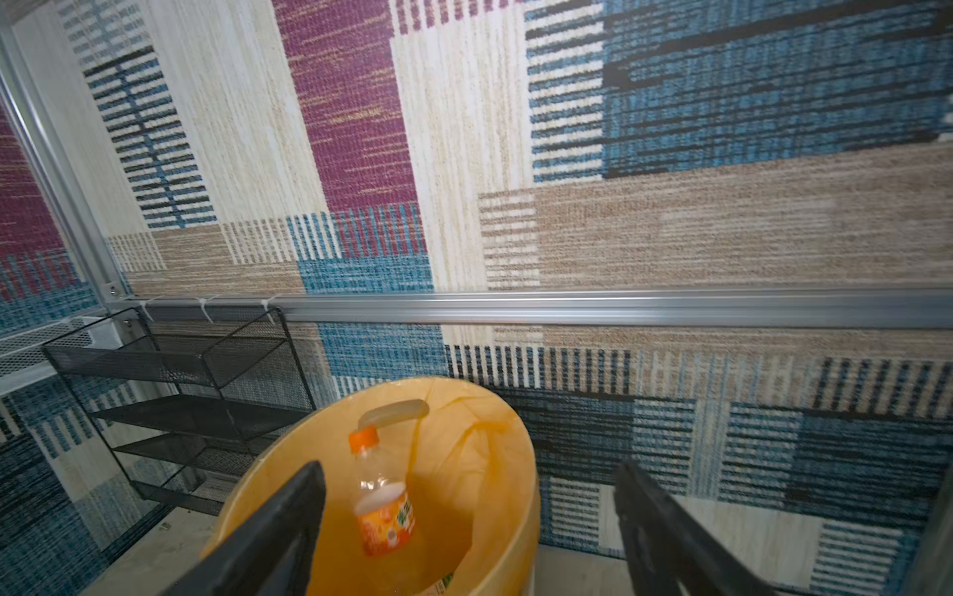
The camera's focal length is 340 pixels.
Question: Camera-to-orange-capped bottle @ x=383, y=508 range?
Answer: 0.374 m

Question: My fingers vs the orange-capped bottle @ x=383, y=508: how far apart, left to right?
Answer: Left by 0.095 m

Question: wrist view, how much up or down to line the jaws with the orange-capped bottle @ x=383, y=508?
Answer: Down by 0.281 m

